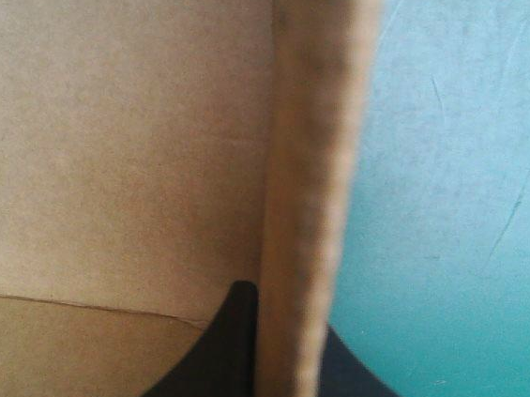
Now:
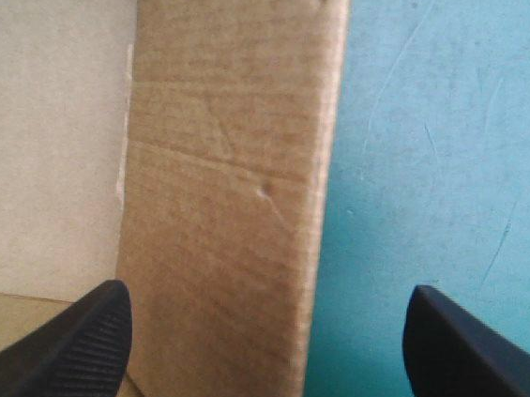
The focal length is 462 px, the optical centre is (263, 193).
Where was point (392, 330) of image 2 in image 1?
[386, 311]
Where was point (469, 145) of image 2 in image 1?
[482, 103]
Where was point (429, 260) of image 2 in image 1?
[430, 234]
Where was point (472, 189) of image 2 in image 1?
[482, 154]
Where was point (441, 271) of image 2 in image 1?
[443, 247]
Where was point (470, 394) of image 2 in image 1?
on the gripper
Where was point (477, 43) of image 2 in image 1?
out of view
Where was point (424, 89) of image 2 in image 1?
[433, 35]
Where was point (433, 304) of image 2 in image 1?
on the gripper
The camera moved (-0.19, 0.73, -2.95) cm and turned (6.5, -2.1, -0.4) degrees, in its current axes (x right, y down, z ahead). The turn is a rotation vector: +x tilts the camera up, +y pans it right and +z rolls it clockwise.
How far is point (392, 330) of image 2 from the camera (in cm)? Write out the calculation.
Same point in image 1: (386, 311)
Lens distortion: small
Without the rotation = (386, 311) rotated by (-6.5, 2.1, 0.4) degrees = (408, 371)
Parallax in y = 371 - 330 = 41 px
Pixels from centre = 371 - 193 = 178 px
Depth = (focal length * move down - pixels from centre * move ahead) / parallax = (462 * 0.73 - 178 * (-2.95)) / 41 = (337.26 - (-525.1)) / 41 = 862.36 / 41 = 21.0 cm
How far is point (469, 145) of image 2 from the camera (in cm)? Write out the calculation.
Same point in image 1: (482, 103)
Lens distortion: small
Without the rotation = (482, 103) rotated by (-6.5, 2.1, 0.4) degrees = (500, 157)
Parallax in x = 500 - 469 = 31 px
Pixels from centre = 500 - 263 = 237 px
Depth = (focal length * move right - pixels from centre * move ahead) / parallax = (462 * (-0.19) - 237 * (-2.95)) / 31 = (-87.78 - (-699.15)) / 31 = 611.37 / 31 = 19.7 cm
